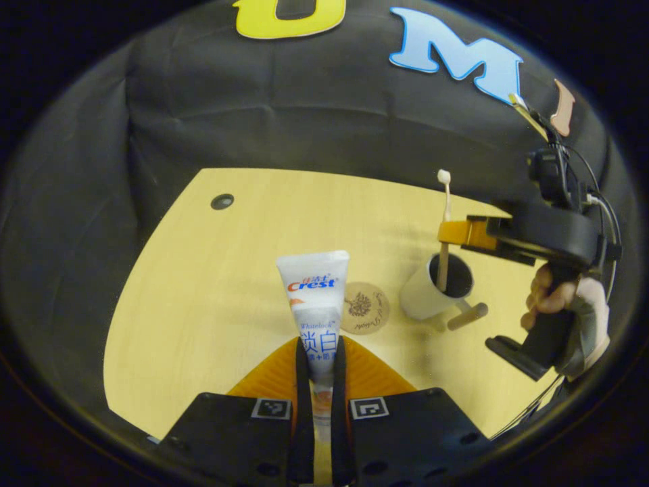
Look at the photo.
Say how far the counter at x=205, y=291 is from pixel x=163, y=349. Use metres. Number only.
0.163
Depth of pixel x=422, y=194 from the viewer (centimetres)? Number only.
56.9
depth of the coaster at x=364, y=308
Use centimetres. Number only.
36.5
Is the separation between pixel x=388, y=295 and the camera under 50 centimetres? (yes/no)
yes
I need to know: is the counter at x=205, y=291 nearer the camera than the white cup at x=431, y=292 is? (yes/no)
no
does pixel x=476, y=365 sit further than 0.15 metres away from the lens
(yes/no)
yes
